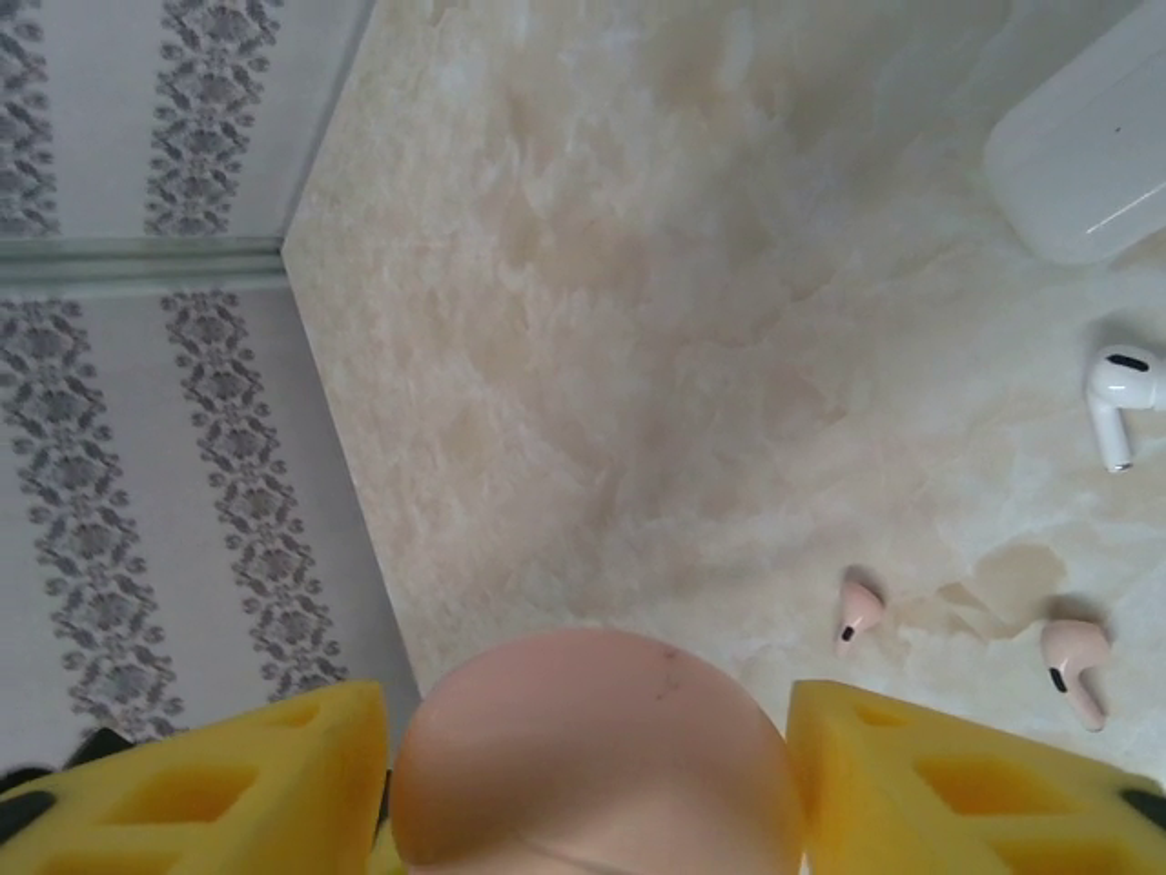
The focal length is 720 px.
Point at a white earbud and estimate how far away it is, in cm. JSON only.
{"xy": [1115, 398], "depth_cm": 17.8}
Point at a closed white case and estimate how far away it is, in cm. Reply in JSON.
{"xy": [1094, 146], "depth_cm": 16.4}
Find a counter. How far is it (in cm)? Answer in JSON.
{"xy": [638, 274], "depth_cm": 31.5}
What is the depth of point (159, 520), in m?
0.618
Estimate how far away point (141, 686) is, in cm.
57.3
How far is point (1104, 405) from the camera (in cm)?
18.3
